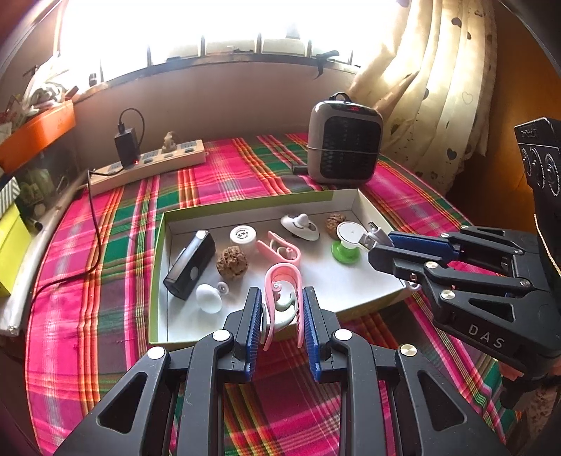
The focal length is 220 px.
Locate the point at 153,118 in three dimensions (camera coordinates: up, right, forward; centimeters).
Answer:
(29.9, -31.6, 40.8)

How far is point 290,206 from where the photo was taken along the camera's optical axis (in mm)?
253

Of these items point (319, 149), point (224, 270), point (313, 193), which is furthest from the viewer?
point (319, 149)

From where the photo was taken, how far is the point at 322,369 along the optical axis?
0.065 metres

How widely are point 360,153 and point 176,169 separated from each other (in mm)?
320

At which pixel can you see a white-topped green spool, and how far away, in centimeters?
(345, 242), 20.1 centimeters

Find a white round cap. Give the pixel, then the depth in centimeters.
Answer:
(243, 237), 21.3 centimeters

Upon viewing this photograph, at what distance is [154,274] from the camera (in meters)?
0.157

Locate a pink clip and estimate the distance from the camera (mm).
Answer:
(281,247), 214 mm

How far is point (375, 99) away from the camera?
1.544ft

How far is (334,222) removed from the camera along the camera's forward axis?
0.234 metres

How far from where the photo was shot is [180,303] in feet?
0.571

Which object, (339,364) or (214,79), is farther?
(214,79)

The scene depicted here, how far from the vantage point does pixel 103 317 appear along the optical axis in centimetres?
15.2

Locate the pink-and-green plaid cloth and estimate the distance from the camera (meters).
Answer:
[105, 246], 0.215 meters

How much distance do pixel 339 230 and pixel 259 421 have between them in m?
0.185

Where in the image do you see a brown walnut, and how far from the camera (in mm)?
(232,263), 182 mm

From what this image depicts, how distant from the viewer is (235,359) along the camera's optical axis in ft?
0.229

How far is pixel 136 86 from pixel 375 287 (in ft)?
2.047

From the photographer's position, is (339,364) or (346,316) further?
(346,316)

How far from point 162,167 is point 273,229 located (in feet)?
0.847

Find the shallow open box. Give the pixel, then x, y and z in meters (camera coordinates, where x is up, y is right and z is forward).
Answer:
[160, 253], at (-0.014, -0.113, 0.180)

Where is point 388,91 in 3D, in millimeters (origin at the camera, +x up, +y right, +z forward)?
(393, 290, 427)
